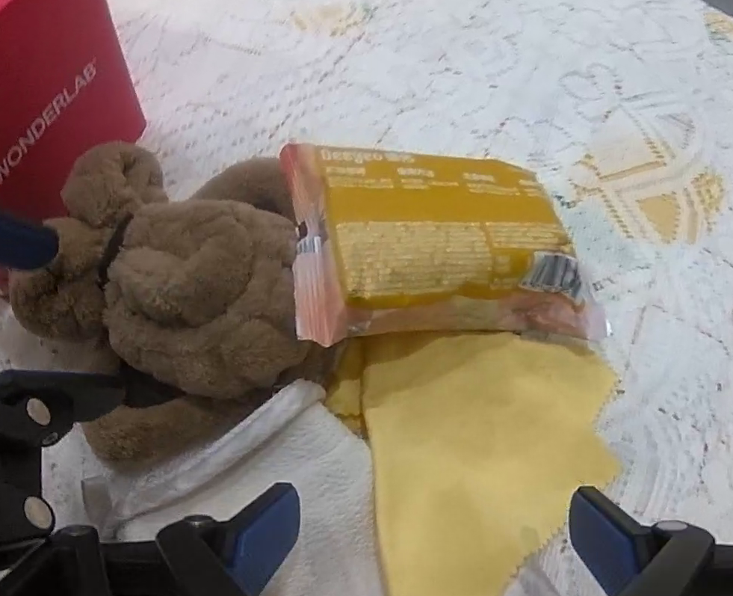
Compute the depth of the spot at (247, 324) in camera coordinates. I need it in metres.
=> 0.168 m, roughly.
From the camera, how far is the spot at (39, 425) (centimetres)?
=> 10.8 cm, roughly.
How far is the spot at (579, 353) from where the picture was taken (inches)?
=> 8.2 in or so.
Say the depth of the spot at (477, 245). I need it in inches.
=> The spot at (477, 245) sits about 7.2 in away.
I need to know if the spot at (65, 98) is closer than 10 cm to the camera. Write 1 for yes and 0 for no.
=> 0
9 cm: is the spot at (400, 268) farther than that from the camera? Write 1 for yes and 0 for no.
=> 1
